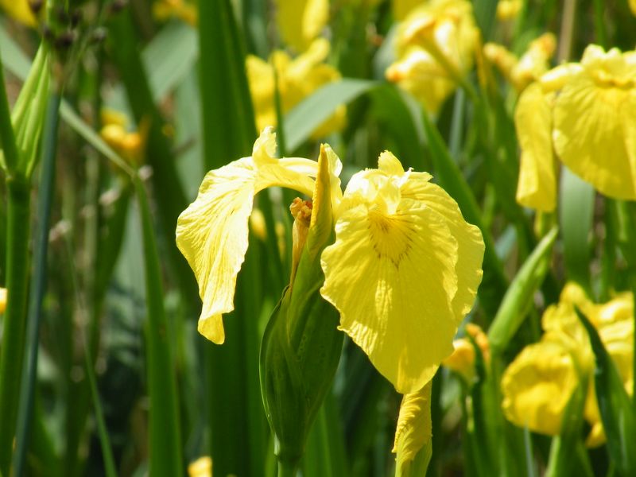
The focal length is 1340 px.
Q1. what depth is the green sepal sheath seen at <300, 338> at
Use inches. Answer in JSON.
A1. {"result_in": 14.7}

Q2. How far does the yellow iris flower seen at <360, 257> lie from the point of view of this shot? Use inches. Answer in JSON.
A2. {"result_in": 13.8}

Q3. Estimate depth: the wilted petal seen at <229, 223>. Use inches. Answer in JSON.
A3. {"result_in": 14.5}

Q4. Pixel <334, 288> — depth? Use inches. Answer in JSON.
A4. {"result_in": 13.6}

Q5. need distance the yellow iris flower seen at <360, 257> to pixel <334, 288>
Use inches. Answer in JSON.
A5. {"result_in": 0.5}

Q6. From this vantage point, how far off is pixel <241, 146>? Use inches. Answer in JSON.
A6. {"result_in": 21.6}

